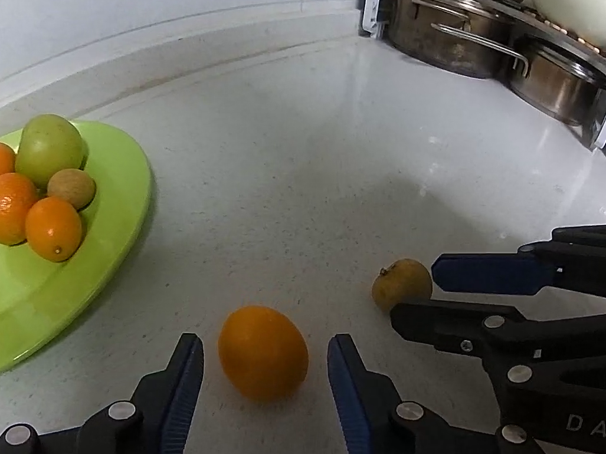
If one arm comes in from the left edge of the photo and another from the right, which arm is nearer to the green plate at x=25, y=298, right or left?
left
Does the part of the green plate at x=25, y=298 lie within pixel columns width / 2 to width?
no
